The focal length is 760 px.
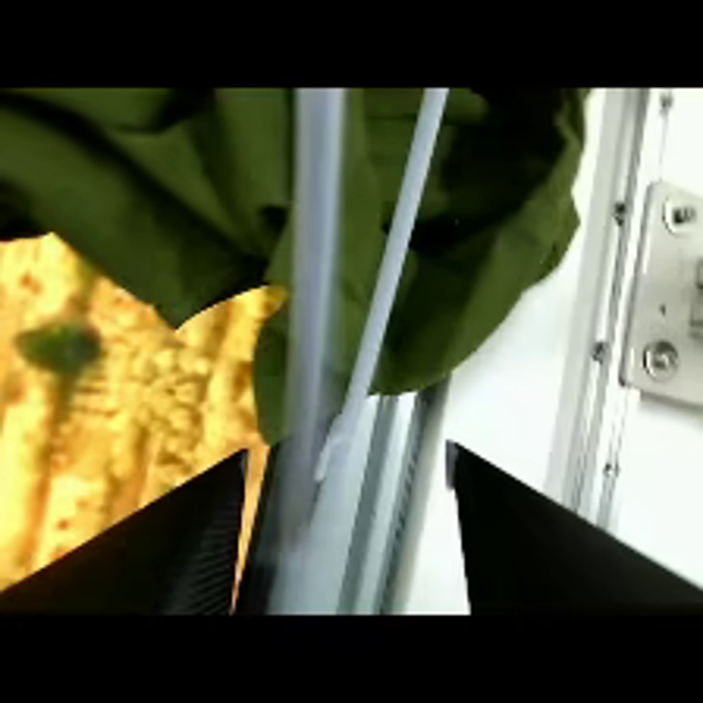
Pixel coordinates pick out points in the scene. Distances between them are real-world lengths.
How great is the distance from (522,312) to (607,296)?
0.048 m

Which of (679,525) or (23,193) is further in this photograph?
(679,525)

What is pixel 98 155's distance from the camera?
0.800 ft

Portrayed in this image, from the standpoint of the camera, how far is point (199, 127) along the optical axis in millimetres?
252

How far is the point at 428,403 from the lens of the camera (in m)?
0.339

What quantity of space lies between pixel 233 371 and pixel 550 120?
0.159 meters

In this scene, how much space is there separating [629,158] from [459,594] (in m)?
0.229

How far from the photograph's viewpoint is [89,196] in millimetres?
245

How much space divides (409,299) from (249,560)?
12.8cm

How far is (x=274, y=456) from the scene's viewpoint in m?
0.319

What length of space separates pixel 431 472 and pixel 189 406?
112mm

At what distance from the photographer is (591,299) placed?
36.7cm

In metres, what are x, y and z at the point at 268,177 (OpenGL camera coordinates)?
(-0.020, 0.062, -0.252)

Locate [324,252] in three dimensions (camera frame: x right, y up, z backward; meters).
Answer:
(-0.001, 0.041, -0.276)

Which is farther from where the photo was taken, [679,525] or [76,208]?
[679,525]

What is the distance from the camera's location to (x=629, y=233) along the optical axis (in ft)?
1.217

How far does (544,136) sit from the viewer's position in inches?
11.42

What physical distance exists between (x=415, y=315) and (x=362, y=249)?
0.147 feet

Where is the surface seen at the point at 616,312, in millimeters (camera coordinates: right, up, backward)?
(140, 25, -365)

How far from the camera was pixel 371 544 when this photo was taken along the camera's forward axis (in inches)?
13.04
